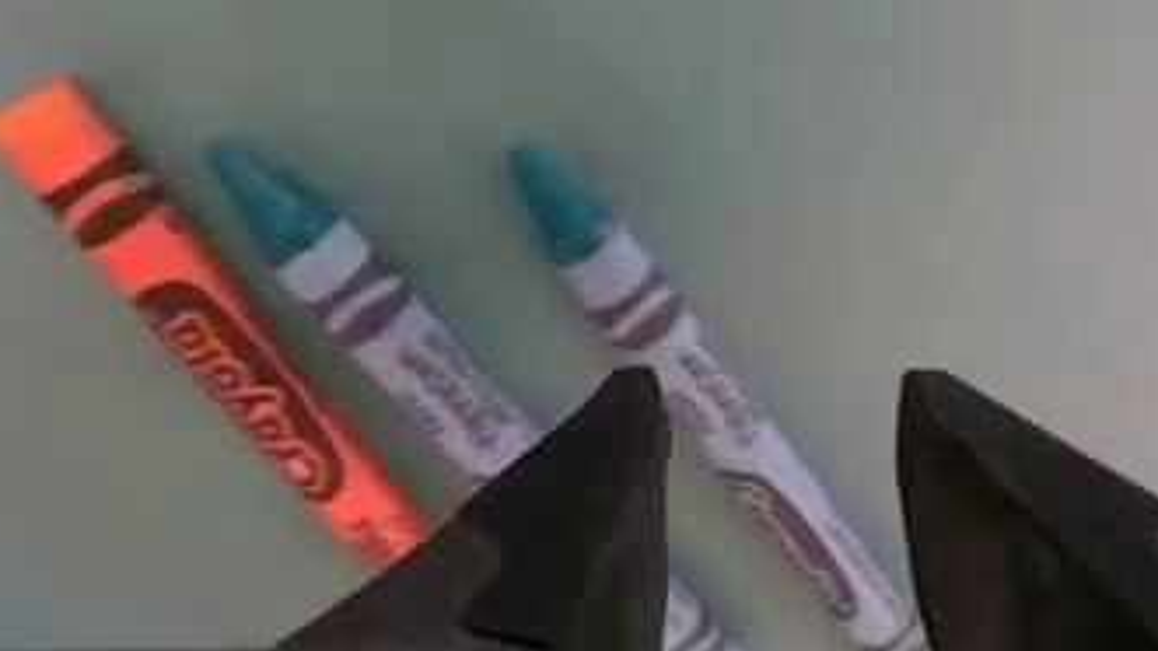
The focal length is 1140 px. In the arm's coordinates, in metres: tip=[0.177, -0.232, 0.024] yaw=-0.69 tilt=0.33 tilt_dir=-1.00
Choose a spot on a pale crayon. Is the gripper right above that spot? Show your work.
Pale crayon: at (641, 313)
Spot straight below the gripper: (750, 383)
Error right in the picture ≈ -0.010 m
Error up in the picture ≈ 0.010 m
Picture right, in the arm's axes = (cos(yaw), sin(yaw)) = (cos(-0.69), sin(-0.69)) = (0.771, -0.637)
Picture up, in the arm's axes = (-sin(yaw), cos(yaw)) = (0.637, 0.771)
Move = error right × picture right + error up × picture up = -0.010 × (0.771, -0.637) + 0.010 × (0.637, 0.771) = (-0.001, 0.014) m
New position = tip + move = (0.177, -0.232) + (-0.001, 0.014) = (0.176, -0.218) m
Length of the move = √((-0.001)² + 0.014²) = 0.014 m
Lined up (within 0.02 m)? 0.014 < 0.02, so yes
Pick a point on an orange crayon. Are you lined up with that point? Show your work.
Orange crayon: at (82, 169)
Spot straight below the gripper: (750, 383)
Error right in the picture ≈ -0.058 m
Error up in the picture ≈ 0.029 m
Picture right, in the arm's axes = (cos(yaw), sin(yaw)) = (cos(-0.69), sin(-0.69)) = (0.771, -0.637)
Picture up, in the arm's axes = (-sin(yaw), cos(yaw)) = (0.637, 0.771)
Move = error right × picture right + error up × picture up = -0.058 × (0.771, -0.637) + 0.029 × (0.637, 0.771) = (-0.026, 0.059) m
New position = tip + move = (0.177, -0.232) + (-0.026, 0.059) = (0.151, -0.173) m
Length of the move = √((-0.026)² + 0.059²) = 0.064 m
Lined up (within 0.02 m)? 0.064 ≥ 0.02, so no
